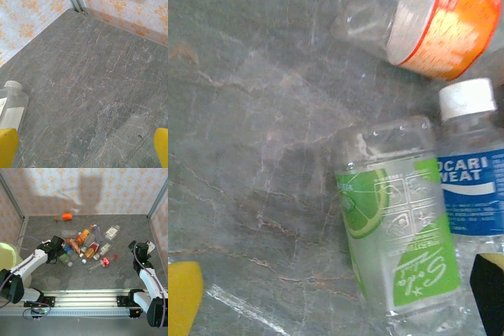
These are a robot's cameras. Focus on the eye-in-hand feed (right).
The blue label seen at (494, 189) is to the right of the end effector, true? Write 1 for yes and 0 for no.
1
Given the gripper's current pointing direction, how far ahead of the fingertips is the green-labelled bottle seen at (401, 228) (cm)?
Estimated 4.6 centimetres.
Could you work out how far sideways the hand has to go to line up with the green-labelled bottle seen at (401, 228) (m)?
0.033 metres to the right.
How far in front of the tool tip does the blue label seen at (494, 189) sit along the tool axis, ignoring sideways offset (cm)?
Estimated 6.2 centimetres.
